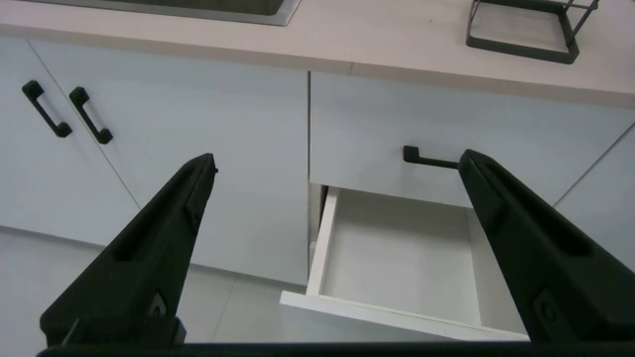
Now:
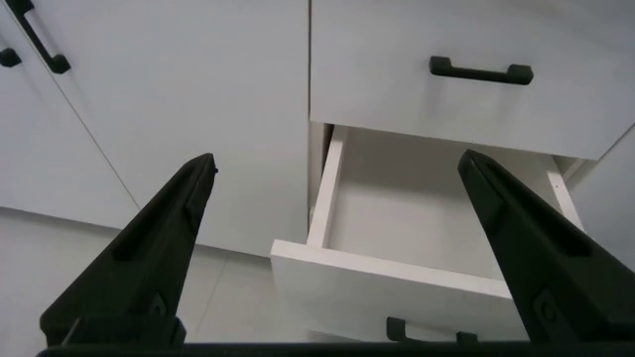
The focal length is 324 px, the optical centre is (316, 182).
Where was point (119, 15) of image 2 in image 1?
[157, 107]
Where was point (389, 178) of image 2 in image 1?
[377, 218]
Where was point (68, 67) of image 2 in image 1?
[111, 138]
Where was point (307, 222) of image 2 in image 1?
[307, 257]
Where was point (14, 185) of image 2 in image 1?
[50, 218]
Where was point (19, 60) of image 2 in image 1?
[70, 131]
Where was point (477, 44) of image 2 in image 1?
[438, 139]
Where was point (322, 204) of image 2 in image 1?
[319, 255]
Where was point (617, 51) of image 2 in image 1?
[542, 149]
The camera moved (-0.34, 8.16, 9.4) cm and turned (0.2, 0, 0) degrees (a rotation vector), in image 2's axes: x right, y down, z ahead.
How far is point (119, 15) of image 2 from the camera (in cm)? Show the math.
Same point in image 1: (157, 107)
Lens distortion: small
With the camera's turn undone = (157, 107) rotated by (-0.2, 0, 0) degrees = (157, 108)
Parallax in y = 108 - 15 = 93 px
Pixels from centre = 108 - 182 = -74 px
Depth = (focal length * move down - pixels from centre * move ahead) / parallax = (324 * 8.16 - (-74) * 9.4) / 93 = (2643.84 - (-695.6)) / 93 = 3339.44 / 93 = 35.9 cm
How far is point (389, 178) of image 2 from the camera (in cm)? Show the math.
Same point in image 1: (377, 218)
Lens distortion: small
With the camera's turn undone = (377, 218) rotated by (-0.2, 0, 0) degrees = (377, 219)
Parallax in y = 219 - 178 = 41 px
Pixels from centre = 219 - 182 = 37 px
Depth = (focal length * move down - pixels from centre * move ahead) / parallax = (324 * 8.16 - 37 * 9.4) / 41 = (2643.84 - 347.8) / 41 = 2296.04 / 41 = 56.0 cm
